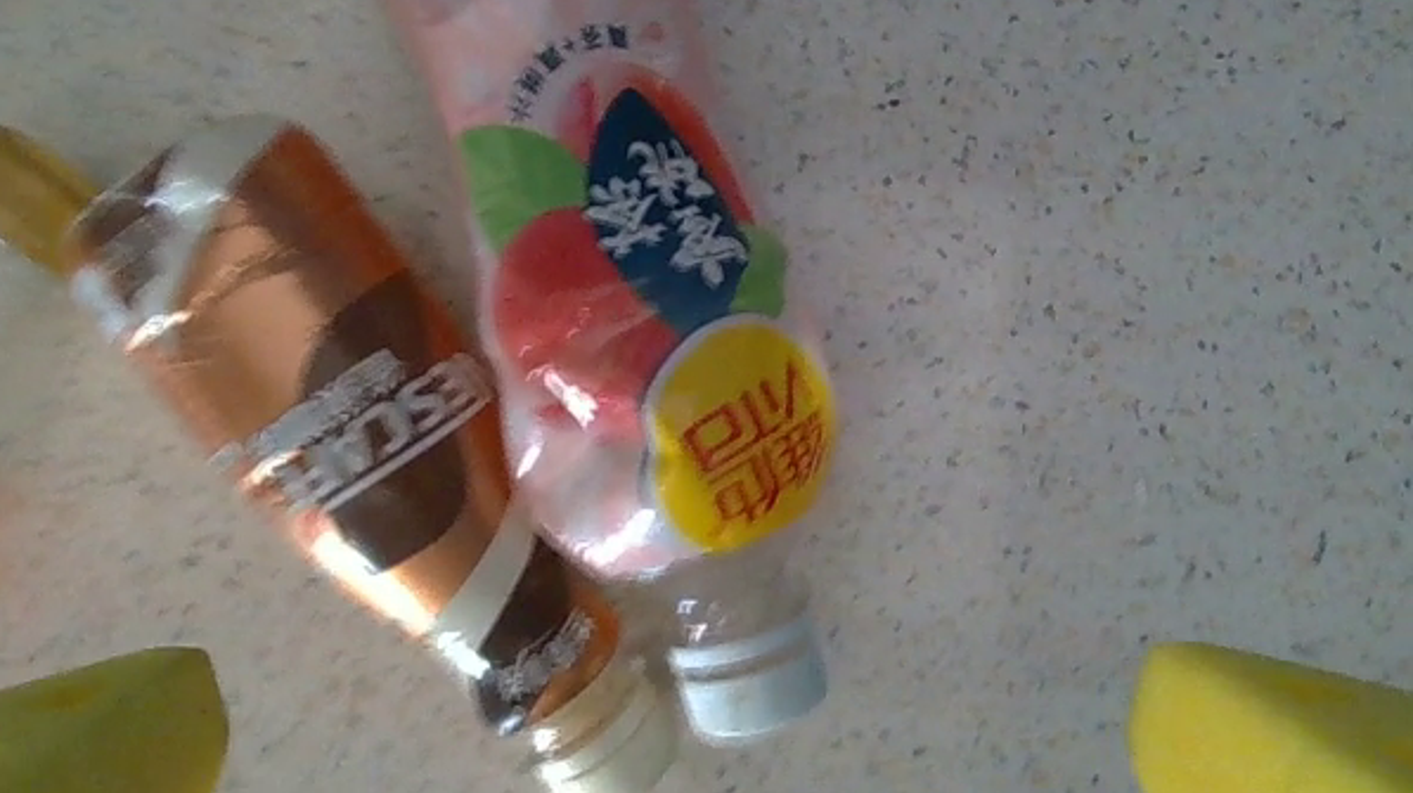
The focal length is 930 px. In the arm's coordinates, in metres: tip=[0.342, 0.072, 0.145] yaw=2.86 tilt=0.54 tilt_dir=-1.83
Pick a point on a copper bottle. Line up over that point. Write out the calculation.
Copper bottle: pixel (327, 436)
Spot straight below the gripper: (676, 570)
Offset right in the image ≈ -0.066 m
Offset up in the image ≈ 0.026 m
Image right, in the arm's axes = (cos(yaw), sin(yaw)) = (cos(2.86), sin(2.86)) = (-0.961, 0.278)
Image up, in the arm's axes = (-sin(yaw), cos(yaw)) = (-0.278, -0.961)
Move = offset right × image right + offset up × image up = -0.066 × (-0.961, 0.278) + 0.026 × (-0.278, -0.961) = (0.056, -0.043) m
Target = tip + move = (0.342, 0.072) + (0.056, -0.043) = (0.398, 0.029) m
Length of the move = √(0.056² + (-0.043)²) = 0.071 m
Lined up to begin with (within 0.02 m)? 0.071 ≥ 0.02, so no
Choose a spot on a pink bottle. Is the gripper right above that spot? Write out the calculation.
Pink bottle: pixel (588, 245)
Spot straight below the gripper: (676, 570)
Offset right in the image ≈ -0.015 m
Offset up in the image ≈ 0.060 m
Image right, in the arm's axes = (cos(yaw), sin(yaw)) = (cos(2.86), sin(2.86)) = (-0.961, 0.278)
Image up, in the arm's axes = (-sin(yaw), cos(yaw)) = (-0.278, -0.961)
Move = offset right × image right + offset up × image up = -0.015 × (-0.961, 0.278) + 0.060 × (-0.278, -0.961) = (-0.002, -0.062) m
Target = tip + move = (0.342, 0.072) + (-0.002, -0.062) = (0.340, 0.010) m
Length of the move = √((-0.002)² + (-0.062)²) = 0.062 m
Lined up (within 0.02 m)? 0.062 ≥ 0.02, so no
